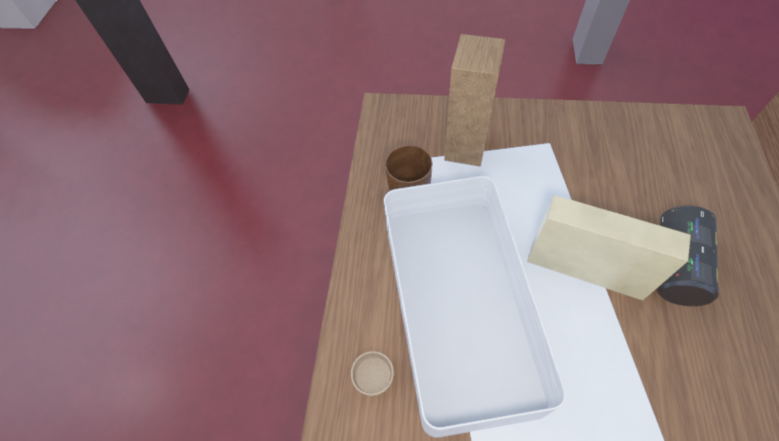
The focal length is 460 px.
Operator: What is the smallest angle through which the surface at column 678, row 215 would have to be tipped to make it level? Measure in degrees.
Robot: 43°
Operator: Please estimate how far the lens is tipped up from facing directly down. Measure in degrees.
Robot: 31°
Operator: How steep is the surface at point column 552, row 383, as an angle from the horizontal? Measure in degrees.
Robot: 90°
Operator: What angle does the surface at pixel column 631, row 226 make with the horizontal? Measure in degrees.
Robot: 0°
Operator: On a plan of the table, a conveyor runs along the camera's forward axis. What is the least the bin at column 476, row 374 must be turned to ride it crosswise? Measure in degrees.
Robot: 81°
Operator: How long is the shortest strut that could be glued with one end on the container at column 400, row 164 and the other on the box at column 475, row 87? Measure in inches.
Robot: 2 inches
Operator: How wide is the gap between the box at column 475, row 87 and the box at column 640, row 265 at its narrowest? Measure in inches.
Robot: 6 inches
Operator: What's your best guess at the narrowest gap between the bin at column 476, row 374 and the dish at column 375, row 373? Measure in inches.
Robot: 1 inch
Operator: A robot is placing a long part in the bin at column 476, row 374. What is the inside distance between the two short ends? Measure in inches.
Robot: 12 inches
